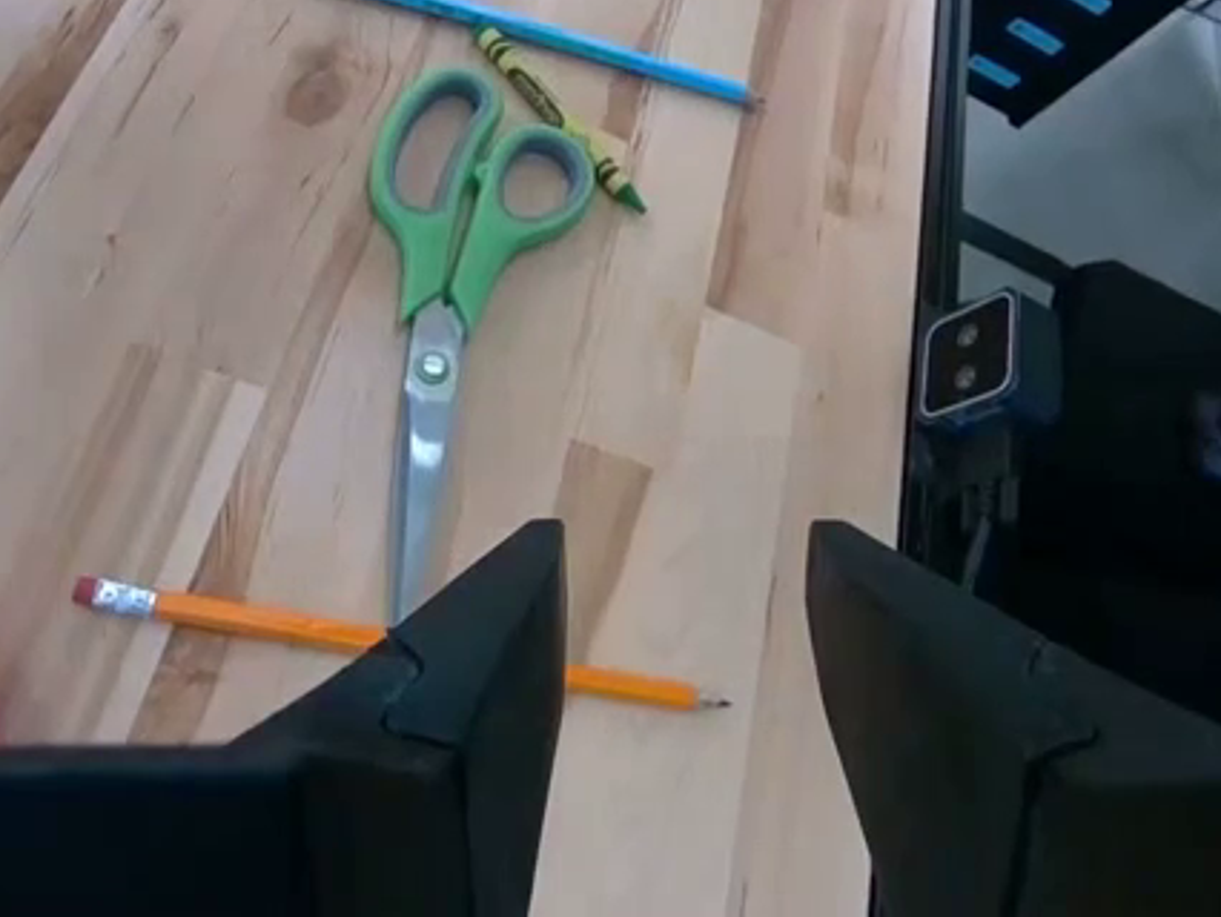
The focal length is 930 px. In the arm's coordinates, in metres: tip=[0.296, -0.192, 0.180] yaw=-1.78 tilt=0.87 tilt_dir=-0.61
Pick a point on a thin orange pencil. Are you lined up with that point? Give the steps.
Thin orange pencil: pixel (279, 620)
Going straight down, the gripper lands at: (380, 721)
Error right in the image ≈ -0.032 m
Error up in the image ≈ 0.025 m
Image right, in the arm's axes = (cos(yaw), sin(yaw)) = (cos(-1.78), sin(-1.78)) = (-0.208, -0.978)
Image up, in the arm's axes = (-sin(yaw), cos(yaw)) = (0.978, -0.208)
Move = error right * image right + error up * image up = -0.032 * (-0.208, -0.978) + 0.025 * (0.978, -0.208) = (0.031, 0.026) m
Target = tip + move = (0.296, -0.192) + (0.031, 0.026) = (0.327, -0.166) m
Distance to move = sqrt(0.031^2 + 0.026^2) = 0.040 m
Lined up (within 0.02 m)? 0.040 >= 0.02, so no
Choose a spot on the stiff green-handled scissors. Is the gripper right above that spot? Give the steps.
Stiff green-handled scissors: pixel (451, 230)
Going straight down, the gripper lands at: (380, 721)
Error right in the image ≈ 0.004 m
Error up in the image ≈ 0.156 m
Image right, in the arm's axes = (cos(yaw), sin(yaw)) = (cos(-1.78), sin(-1.78)) = (-0.208, -0.978)
Image up, in the arm's axes = (-sin(yaw), cos(yaw)) = (0.978, -0.208)
Move = error right * image right + error up * image up = 0.004 * (-0.208, -0.978) + 0.156 * (0.978, -0.208) = (0.152, -0.036) m
Target = tip + move = (0.296, -0.192) + (0.152, -0.036) = (0.448, -0.228) m
Distance to move = sqrt(0.152^2 + (-0.036)^2) = 0.156 m
Lined up (within 0.02 m)? 0.156 >= 0.02, so no
